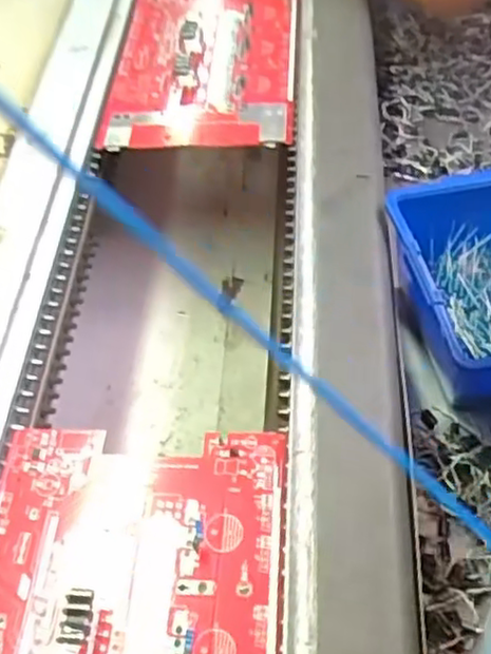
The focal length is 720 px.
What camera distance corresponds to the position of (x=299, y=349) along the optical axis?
35.0cm

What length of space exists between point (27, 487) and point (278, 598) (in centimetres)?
12.3

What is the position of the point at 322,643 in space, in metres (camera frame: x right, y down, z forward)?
(0.029, 0.117, 0.269)

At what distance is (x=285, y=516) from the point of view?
30.7cm

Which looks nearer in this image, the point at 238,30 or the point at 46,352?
the point at 46,352

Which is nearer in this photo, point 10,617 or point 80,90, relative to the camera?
point 10,617

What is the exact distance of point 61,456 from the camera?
0.33m

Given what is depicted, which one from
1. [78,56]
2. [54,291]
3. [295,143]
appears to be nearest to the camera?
[54,291]

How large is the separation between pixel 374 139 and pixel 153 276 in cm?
18.6

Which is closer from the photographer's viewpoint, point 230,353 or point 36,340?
point 36,340

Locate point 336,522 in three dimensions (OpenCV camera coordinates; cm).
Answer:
(3.7, 7.9, 29.3)

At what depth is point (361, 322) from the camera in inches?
14.18

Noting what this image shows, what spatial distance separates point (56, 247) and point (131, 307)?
0.11 meters

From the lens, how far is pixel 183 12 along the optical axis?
56.4cm

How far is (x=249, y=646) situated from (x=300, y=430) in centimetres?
9.1

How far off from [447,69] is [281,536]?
0.42 metres

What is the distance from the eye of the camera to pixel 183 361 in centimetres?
48.7

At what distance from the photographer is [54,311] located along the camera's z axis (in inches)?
15.43

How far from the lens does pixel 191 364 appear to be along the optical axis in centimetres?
48.5

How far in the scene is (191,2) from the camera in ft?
1.88

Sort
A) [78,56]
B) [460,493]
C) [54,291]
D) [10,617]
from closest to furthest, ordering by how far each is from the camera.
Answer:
[10,617]
[460,493]
[54,291]
[78,56]

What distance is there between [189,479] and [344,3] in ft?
1.30

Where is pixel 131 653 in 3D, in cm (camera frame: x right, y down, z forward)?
(-4.4, 12.6, 28.1)
